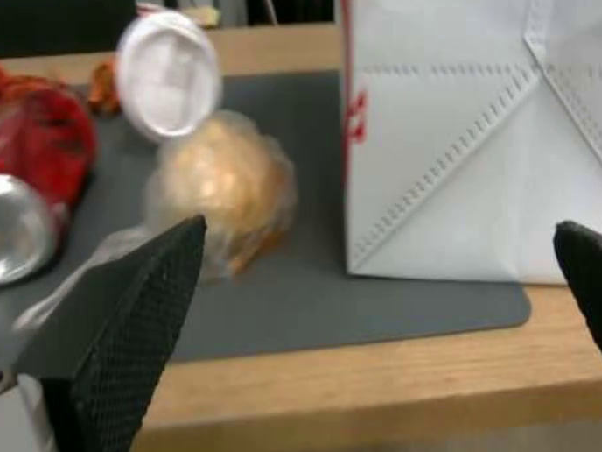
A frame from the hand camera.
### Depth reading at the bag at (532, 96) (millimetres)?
206

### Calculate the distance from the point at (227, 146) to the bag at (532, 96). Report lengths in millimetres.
180

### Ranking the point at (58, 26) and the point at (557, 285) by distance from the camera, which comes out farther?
point at (58, 26)

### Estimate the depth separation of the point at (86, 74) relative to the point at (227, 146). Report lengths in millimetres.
348

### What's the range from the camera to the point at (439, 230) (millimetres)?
237

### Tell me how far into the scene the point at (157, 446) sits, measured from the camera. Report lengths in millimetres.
205

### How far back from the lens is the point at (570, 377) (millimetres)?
196

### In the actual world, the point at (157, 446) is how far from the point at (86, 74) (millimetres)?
538

